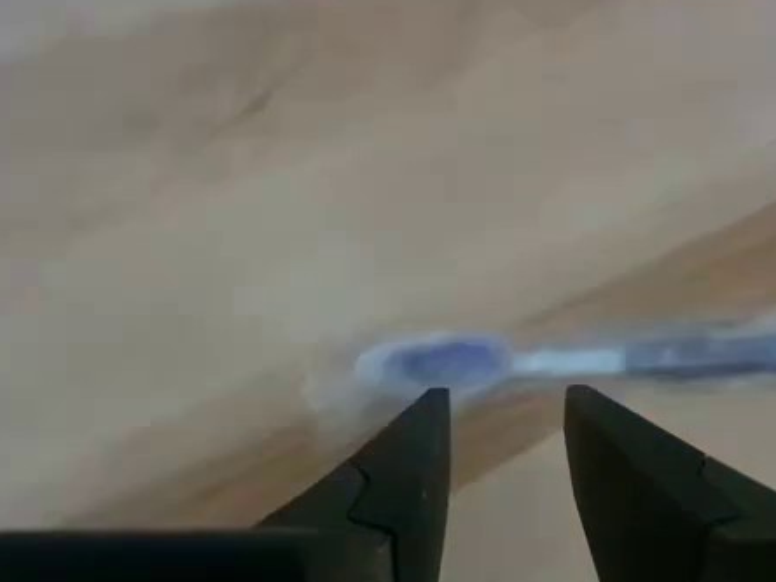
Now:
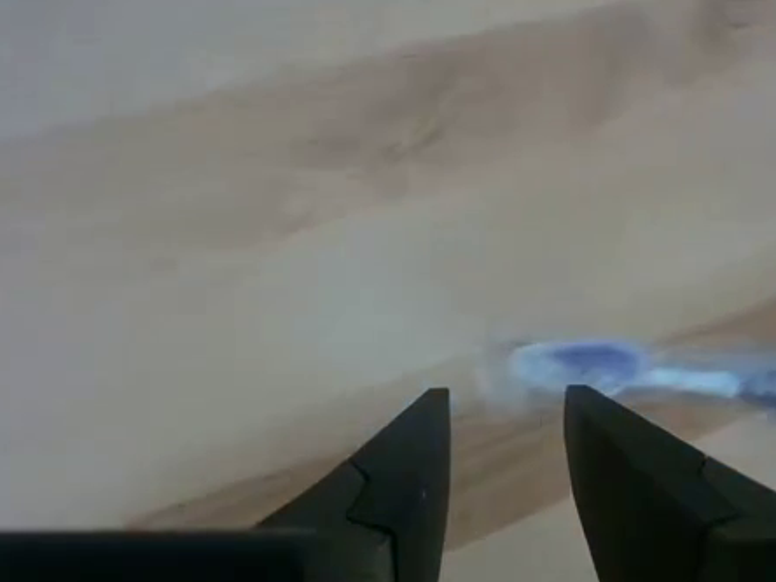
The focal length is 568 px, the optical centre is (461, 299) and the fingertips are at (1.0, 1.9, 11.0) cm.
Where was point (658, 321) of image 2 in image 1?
[517, 303]
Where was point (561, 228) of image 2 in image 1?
[408, 207]
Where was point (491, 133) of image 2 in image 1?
[327, 98]
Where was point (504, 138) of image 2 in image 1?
[341, 103]
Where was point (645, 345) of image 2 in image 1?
[504, 331]
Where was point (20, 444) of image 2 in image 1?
out of view
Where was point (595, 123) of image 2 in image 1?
[443, 81]
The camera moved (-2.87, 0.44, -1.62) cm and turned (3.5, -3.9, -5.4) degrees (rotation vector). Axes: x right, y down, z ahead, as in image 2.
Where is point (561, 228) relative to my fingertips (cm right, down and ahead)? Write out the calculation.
Same point in image 1: (408, 207)
Lens distortion: small
Without the rotation = (408, 207) rotated by (-3.5, 3.9, 5.4) degrees = (454, 240)
Disparity in x = 454 - 561 = -107 px
Pixels from centre = 454 - 461 = -7 px
Depth = (focal length * move right - pixels from centre * move ahead) / disparity = (568 * (-2.87) - (-7) * (-1.62)) / (-107) = (-1630.16 - 11.34) / (-107) = -1641.5 / (-107) = 15.3 cm
Right of the camera = (x - centre x) * depth / focal length = (561 - 461) * 15.3 / 568 = 2.7 cm
Down from the camera = (y - centre y) * depth / focal length = (228 - 299) * 15.3 / 568 = -1.9 cm
Offset = (right, down, depth) - fingertips = (2.7, -1.9, 15.3) - (1.0, 1.9, 11.0) = (1.7, -3.8, 4.3) cm
Would the fingertips close on that exact spot? no
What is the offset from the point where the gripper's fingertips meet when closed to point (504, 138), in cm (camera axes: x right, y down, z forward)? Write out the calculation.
Same point in image 1: (341, 103)
Lens distortion: small
Without the rotation = (341, 103) rotated by (-3.5, 3.9, 5.4) degrees = (399, 135)
Disparity in x = 399 - 504 = -105 px
Pixels from centre = 399 - 461 = -62 px
Depth = (focal length * move right - pixels from centre * move ahead) / disparity = (568 * (-2.87) - (-62) * (-1.62)) / (-105) = (-1630.16 - 100.44) / (-105) = -1730.6 / (-105) = 16.5 cm
Right of the camera = (x - centre x) * depth / focal length = (504 - 461) * 16.5 / 568 = 1.2 cm
Down from the camera = (y - centre y) * depth / focal length = (138 - 299) * 16.5 / 568 = -4.7 cm
Offset = (right, down, depth) - fingertips = (1.2, -4.7, 16.5) - (1.0, 1.9, 11.0) = (0.2, -6.6, 5.5) cm
Would the fingertips close on that exact spot? no
